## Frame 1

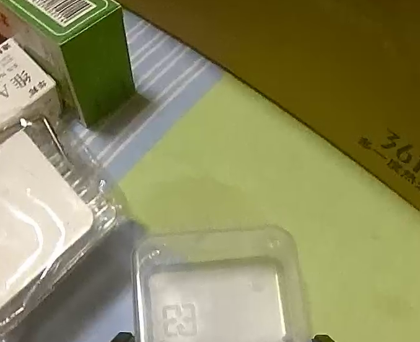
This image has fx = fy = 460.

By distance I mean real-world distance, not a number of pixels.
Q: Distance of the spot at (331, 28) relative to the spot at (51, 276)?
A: ~12.5 cm
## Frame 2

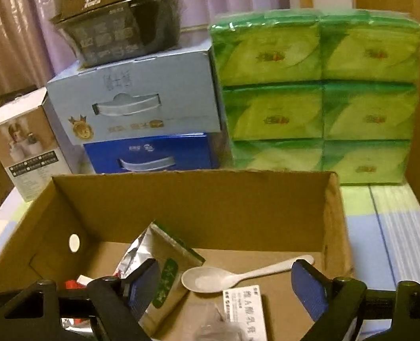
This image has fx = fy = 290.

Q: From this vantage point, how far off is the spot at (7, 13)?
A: It's roughly 119.7 cm from the lens.
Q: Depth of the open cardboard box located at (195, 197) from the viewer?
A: Depth: 31.4 cm.
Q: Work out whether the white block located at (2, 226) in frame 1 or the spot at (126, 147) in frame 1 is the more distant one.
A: It's the spot at (126, 147) in frame 1.
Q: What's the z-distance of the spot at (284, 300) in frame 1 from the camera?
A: Somewhere near 12.5 cm.
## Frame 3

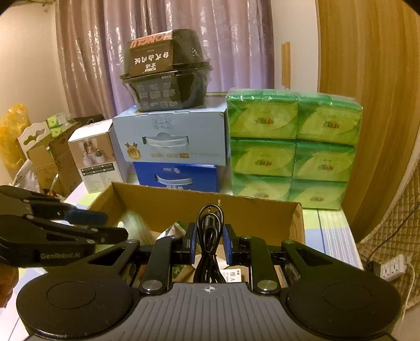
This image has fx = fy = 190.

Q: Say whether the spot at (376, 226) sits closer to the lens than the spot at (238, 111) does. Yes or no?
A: no
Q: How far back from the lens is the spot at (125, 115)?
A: It's roughly 41.6 cm from the lens.
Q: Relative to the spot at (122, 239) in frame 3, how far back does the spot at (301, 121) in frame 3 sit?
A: 13.2 cm behind.
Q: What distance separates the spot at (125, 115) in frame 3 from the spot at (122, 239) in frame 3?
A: 33.3 cm
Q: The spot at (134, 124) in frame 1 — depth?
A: Roughly 20.9 cm.
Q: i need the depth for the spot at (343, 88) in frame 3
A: The camera is 42.7 cm from the spot at (343, 88) in frame 3.
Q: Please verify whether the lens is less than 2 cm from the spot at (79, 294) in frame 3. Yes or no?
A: no
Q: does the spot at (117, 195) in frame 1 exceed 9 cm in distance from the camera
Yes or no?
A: yes
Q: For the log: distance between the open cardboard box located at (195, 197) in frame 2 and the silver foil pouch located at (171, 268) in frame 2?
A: Around 8.5 cm.
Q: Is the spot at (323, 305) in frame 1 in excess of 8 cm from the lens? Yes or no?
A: yes
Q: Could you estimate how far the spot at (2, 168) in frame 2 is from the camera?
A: 109.8 cm.
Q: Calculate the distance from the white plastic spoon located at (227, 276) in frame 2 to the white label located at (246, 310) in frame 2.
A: Straight line: 6.2 cm.
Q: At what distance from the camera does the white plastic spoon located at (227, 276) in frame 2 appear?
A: I'd say 32.9 cm.
